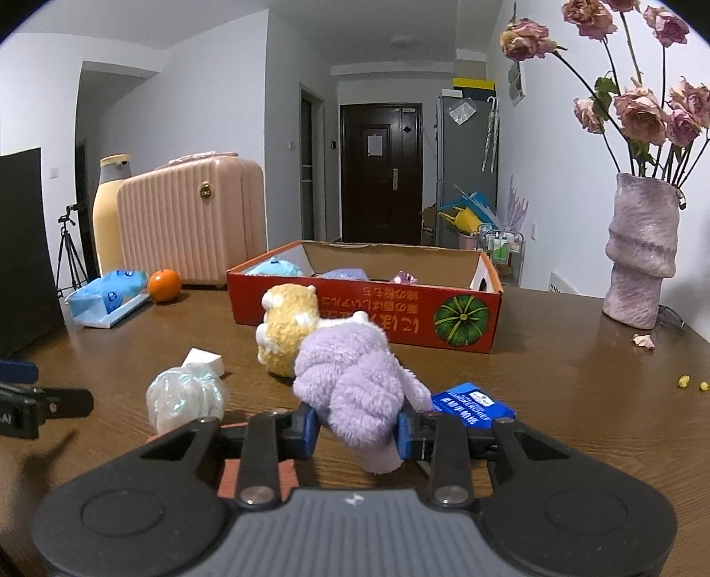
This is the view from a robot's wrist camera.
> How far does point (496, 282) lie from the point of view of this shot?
About 34.6 centimetres
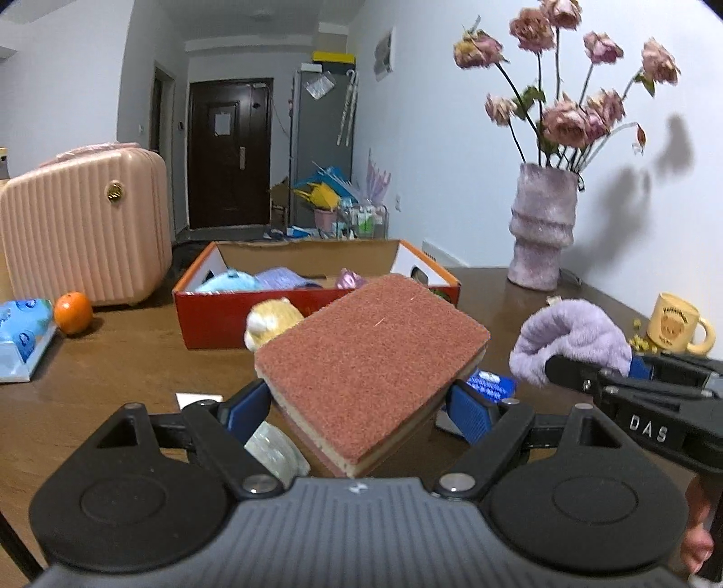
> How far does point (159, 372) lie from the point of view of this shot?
About 30.5 centimetres
